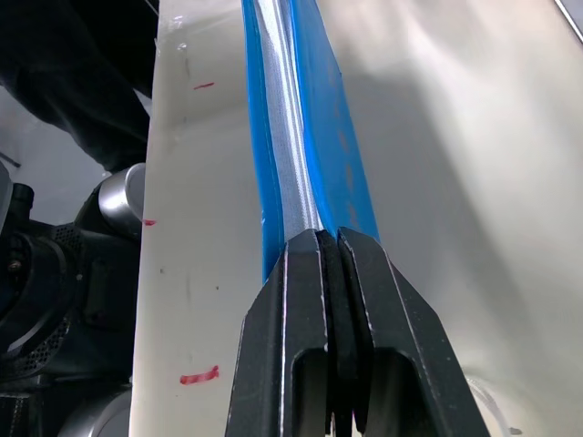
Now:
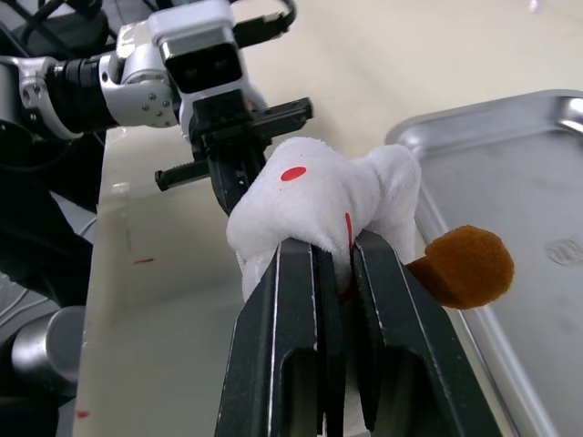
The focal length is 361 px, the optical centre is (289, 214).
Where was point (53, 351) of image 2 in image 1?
[132, 199]
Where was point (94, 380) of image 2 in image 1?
[158, 194]
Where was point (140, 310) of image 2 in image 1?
[201, 131]
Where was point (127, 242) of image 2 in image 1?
[187, 70]
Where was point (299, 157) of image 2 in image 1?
moved
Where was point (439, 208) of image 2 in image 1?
out of view
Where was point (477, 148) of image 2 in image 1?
out of view
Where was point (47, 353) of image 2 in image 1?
[127, 201]
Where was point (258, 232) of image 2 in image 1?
moved
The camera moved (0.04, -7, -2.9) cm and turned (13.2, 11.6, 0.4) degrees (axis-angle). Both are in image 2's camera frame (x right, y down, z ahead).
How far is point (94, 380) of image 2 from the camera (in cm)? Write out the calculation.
Same point in image 1: (158, 194)
Lens distortion: small
With the camera's turn undone = (158, 194) rotated by (-13.2, -11.6, -0.4) degrees = (64, 282)
Parallax in y = 282 - 380 = -98 px
Pixels from centre = 282 - 214 = 68 px
Depth = (focal length * move down - pixels from centre * move ahead) / parallax = (361 * (-7) - 68 * (-2.9)) / (-98) = (-2527 - (-197.2)) / (-98) = -2329.8 / (-98) = 23.8 cm
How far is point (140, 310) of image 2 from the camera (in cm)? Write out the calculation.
Same point in image 1: (201, 131)
Lens distortion: small
With the camera's turn undone = (201, 131) rotated by (-13.2, -11.6, -0.4) degrees = (121, 214)
Parallax in y = 214 - 310 = -96 px
Pixels from centre = 214 - 214 = 0 px
Depth = (focal length * move down - pixels from centre * move ahead) / parallax = (361 * (-7) - 0 * (-2.9)) / (-96) = (-2527 - 0) / (-96) = -2527 / (-96) = 26.3 cm
